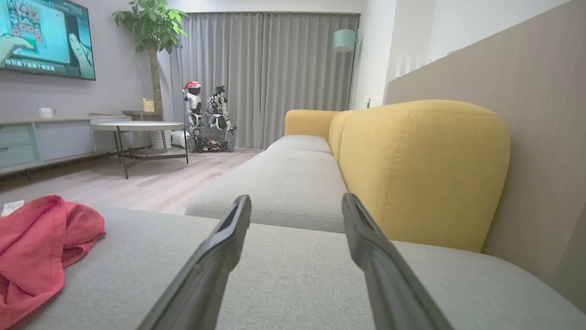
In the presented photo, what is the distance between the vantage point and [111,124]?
1.892 metres

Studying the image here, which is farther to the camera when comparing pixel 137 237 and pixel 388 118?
pixel 388 118

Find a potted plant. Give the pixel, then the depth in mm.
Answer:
(151, 23), 2778 mm

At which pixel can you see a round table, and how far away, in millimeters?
[137,126], 1903 millimeters

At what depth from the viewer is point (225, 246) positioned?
0.259 feet

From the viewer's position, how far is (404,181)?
22.02 inches

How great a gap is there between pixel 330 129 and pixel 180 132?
2.392 m

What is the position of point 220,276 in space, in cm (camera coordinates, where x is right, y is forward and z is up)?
(-2.4, 7.3, -3.0)

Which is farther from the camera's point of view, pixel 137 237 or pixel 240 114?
pixel 240 114

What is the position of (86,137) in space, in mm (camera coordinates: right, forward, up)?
(-1960, 2074, 439)

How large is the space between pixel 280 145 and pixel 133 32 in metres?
2.750

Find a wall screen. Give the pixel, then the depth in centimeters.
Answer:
[46,36], 182.8 centimeters

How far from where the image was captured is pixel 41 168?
82.33 inches

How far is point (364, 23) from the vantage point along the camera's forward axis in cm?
283.9

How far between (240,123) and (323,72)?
1.579 m

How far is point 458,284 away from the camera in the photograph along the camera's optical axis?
0.347 meters

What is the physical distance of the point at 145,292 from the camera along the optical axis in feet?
0.973

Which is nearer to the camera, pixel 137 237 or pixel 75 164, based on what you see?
pixel 137 237

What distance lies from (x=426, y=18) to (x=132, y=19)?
10.792ft

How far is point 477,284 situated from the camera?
351mm
